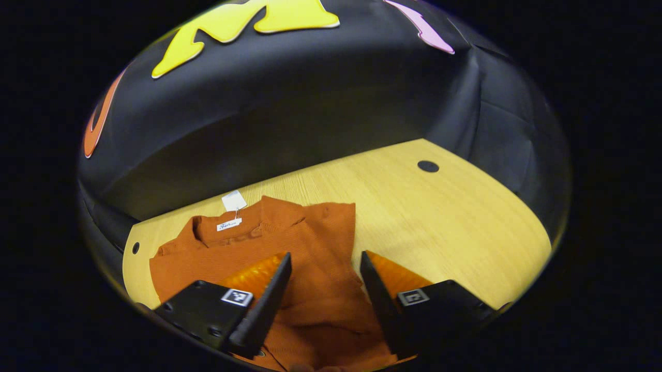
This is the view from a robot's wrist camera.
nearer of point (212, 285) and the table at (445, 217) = Point (212, 285)
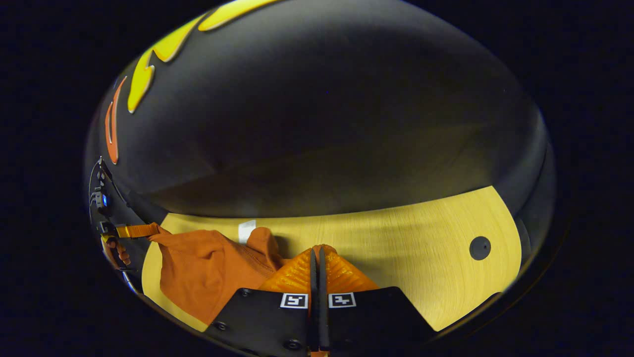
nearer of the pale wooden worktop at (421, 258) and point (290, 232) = The pale wooden worktop at (421, 258)
